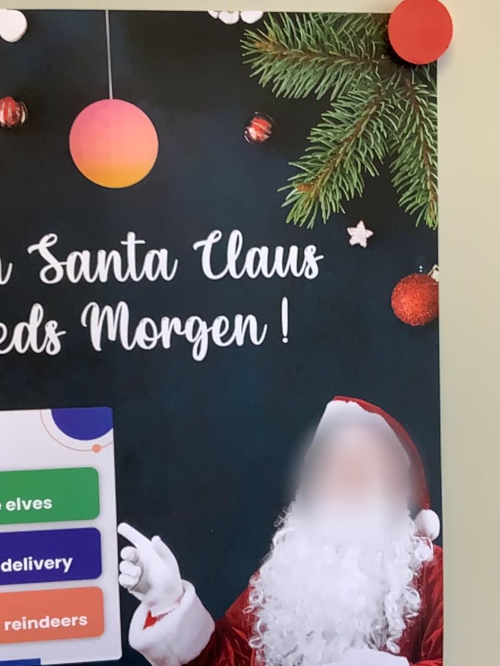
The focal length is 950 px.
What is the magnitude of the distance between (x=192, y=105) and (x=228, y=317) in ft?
0.32

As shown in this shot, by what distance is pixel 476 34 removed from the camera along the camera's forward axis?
434 millimetres

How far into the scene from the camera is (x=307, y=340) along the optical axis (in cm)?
44

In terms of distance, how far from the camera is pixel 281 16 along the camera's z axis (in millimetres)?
428

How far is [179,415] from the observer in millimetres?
439

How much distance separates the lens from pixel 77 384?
0.44 meters

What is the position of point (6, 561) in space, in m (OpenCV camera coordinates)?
(-0.11, 0.10, 0.44)

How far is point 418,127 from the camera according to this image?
1.44 ft

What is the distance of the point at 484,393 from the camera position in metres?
0.46

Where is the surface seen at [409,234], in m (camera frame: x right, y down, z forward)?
(0.08, -0.05, 0.44)

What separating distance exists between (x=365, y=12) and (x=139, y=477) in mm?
236

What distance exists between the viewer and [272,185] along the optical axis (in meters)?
0.43

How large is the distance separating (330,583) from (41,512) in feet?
0.46

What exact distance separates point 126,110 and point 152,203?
0.04m

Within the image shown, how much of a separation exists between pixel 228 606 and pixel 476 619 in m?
0.13

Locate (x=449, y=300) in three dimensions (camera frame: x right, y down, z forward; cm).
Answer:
(10, -2, 45)

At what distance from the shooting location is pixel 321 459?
451 mm
